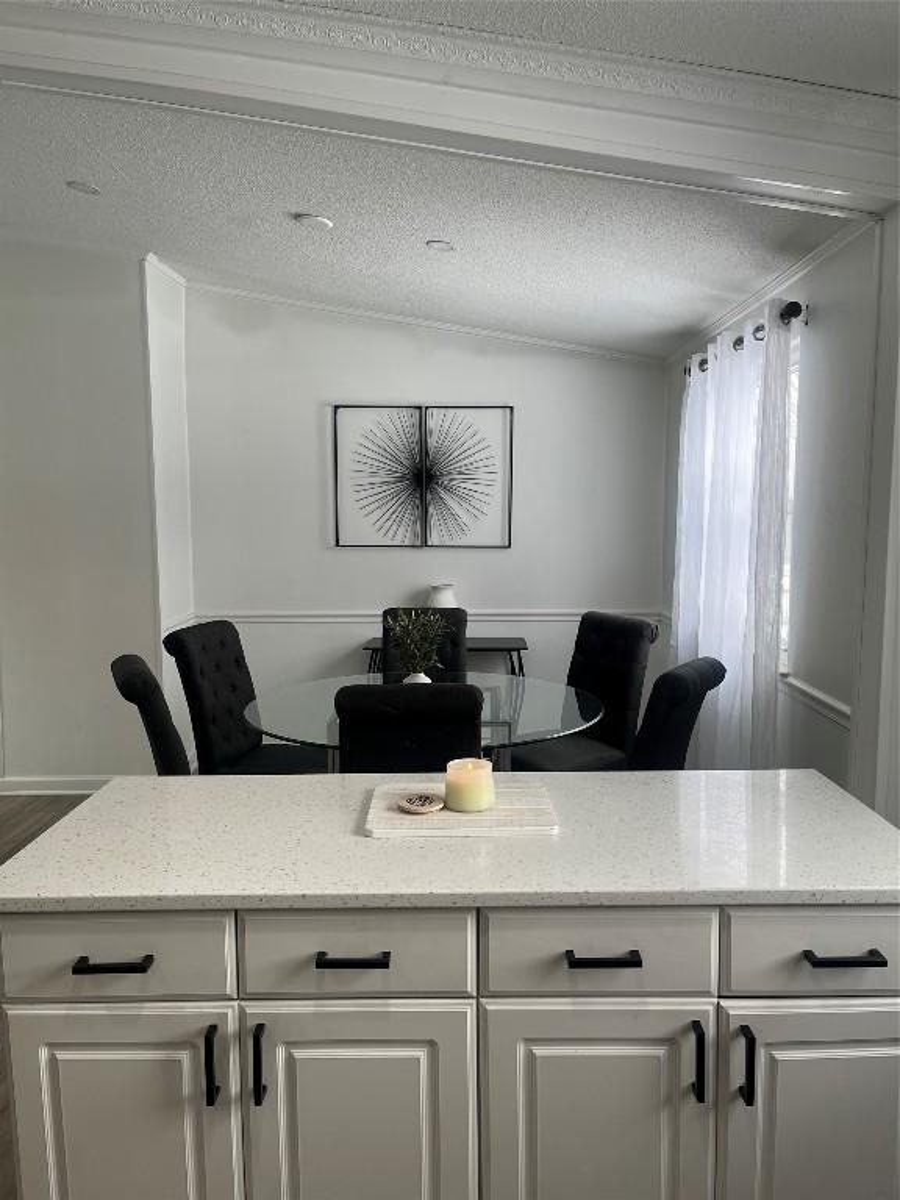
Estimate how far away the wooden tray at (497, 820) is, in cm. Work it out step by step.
Edge pixels: (366, 813), (554, 807)
True span: about 35.6 cm
Span in the image = sqrt((554 - 366)^2 + (813 - 807)^2) = 188 px
Focal length: about 860 px
Distance = focal length * true span / span in the image = 860 * 35.6 / 188 = 162.9 cm
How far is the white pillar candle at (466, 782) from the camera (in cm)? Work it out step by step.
Edge pixels: (469, 758), (469, 813)
True span: about 10.8 cm
Span in the image = 813 - 758 = 55 px
Distance = focal length * true span / span in the image = 860 * 10.8 / 55 = 168.9 cm
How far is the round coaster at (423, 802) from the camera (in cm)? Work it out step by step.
Edge pixels: (397, 806), (444, 801)
True span: about 9.4 cm
Span in the image = sqrt((444 - 397)^2 + (806 - 801)^2) = 47 px
Distance = focal length * true span / span in the image = 860 * 9.4 / 47 = 172.0 cm
